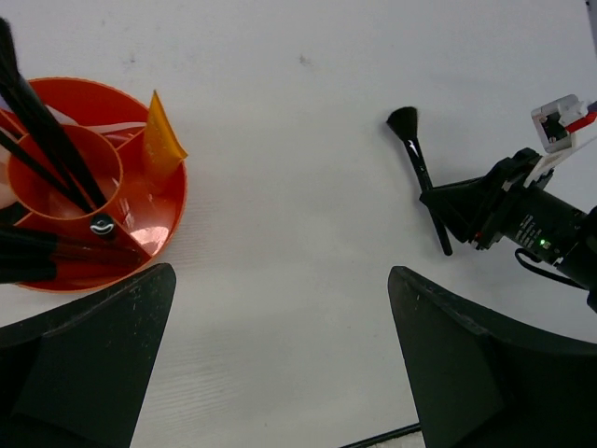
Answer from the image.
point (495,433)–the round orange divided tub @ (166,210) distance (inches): 11.9
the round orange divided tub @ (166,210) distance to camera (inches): 12.9
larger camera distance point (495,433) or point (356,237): point (356,237)
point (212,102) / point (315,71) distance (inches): 5.4
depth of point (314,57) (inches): 17.3
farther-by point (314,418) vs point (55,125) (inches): 6.3
